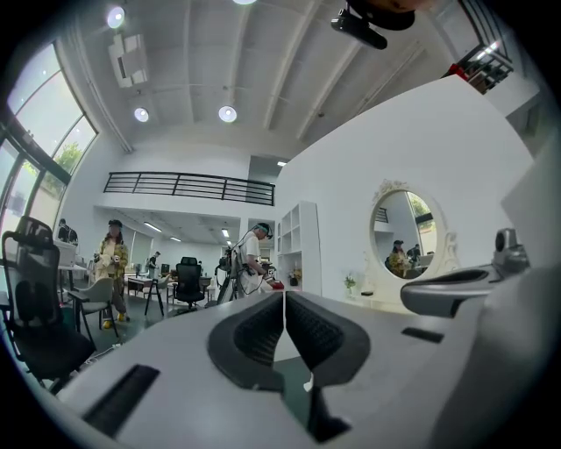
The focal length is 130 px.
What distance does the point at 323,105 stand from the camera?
3396 millimetres

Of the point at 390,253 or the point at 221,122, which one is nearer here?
the point at 390,253

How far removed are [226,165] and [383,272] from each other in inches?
189.39

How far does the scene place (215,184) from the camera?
3.714 metres

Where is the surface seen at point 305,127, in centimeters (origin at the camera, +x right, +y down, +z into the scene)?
(85.9, -366.4, 425.0)

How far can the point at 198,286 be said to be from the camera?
221.5 cm

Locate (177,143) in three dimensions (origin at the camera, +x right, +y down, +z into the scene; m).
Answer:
(-3.800, -2.979, 3.586)

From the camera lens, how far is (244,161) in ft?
14.248

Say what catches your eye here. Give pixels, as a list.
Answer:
- mirror (408, 231)

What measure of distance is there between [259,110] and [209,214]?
393.6 centimetres

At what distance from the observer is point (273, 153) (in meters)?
4.633

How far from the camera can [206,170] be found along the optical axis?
375.5cm

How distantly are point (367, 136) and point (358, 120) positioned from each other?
27.1cm

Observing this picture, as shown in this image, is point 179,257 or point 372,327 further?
point 179,257

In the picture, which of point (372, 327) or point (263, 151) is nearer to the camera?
point (372, 327)

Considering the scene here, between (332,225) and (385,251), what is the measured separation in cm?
65.0

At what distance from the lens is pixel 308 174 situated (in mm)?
2035

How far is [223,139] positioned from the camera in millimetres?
4089
